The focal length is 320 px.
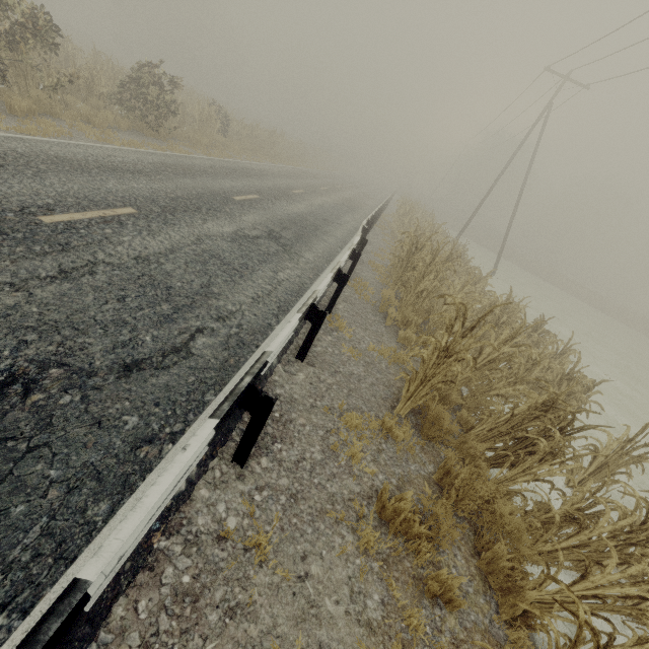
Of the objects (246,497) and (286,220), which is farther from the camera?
(286,220)

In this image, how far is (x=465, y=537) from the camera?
11.6ft

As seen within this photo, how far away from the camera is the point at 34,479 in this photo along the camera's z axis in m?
2.19

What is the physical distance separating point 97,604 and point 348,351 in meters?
4.36

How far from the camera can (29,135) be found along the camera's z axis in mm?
7770

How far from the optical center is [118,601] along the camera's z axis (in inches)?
78.4

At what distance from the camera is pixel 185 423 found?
9.98 feet

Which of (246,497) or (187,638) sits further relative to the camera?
(246,497)

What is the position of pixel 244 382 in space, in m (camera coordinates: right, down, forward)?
(-0.64, 0.47, 2.62)

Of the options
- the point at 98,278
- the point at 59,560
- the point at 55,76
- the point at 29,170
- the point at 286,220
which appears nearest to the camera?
the point at 59,560

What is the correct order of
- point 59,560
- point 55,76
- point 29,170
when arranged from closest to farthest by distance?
point 59,560 < point 29,170 < point 55,76

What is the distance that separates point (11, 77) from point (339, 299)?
41.6 ft

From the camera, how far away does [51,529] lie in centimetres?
203

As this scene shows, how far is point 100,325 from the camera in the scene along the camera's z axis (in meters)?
3.50

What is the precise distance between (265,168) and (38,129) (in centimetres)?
1088

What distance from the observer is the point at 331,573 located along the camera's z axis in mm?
2674

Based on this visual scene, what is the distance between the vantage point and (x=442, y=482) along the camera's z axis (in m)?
4.01

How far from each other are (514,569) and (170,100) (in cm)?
1785

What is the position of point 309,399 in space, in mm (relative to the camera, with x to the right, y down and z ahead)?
(-195, 989, 4305)

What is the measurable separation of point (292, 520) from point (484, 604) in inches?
78.0

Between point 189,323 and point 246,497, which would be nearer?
point 246,497
